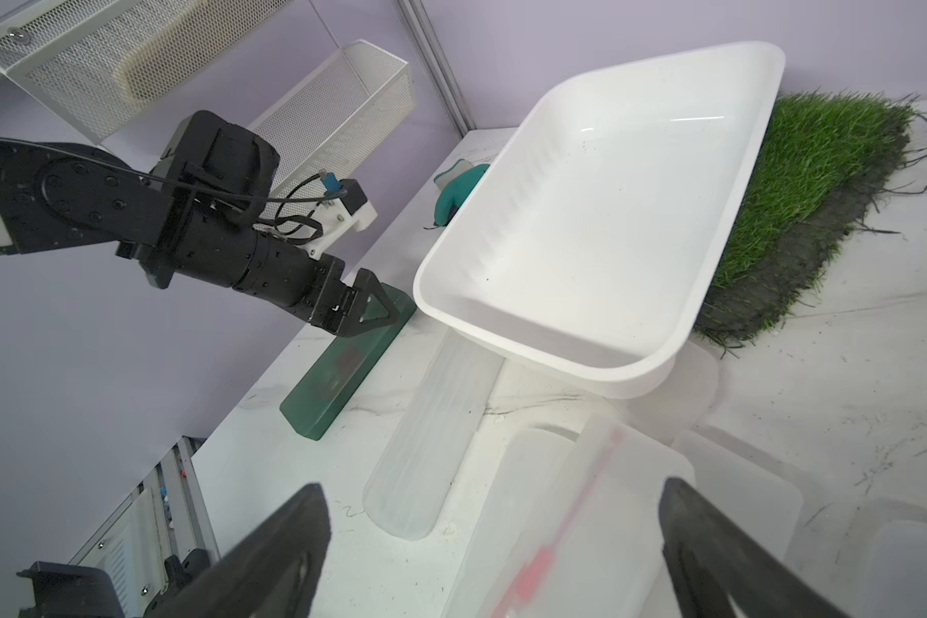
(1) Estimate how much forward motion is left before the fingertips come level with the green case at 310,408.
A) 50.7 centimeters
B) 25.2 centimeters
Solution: B
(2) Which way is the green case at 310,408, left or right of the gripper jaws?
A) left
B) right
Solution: A
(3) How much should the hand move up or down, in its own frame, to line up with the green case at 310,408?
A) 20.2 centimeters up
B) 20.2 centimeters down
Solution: B
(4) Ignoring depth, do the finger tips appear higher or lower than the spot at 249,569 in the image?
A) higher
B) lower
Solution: A
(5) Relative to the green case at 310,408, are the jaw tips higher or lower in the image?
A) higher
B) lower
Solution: B
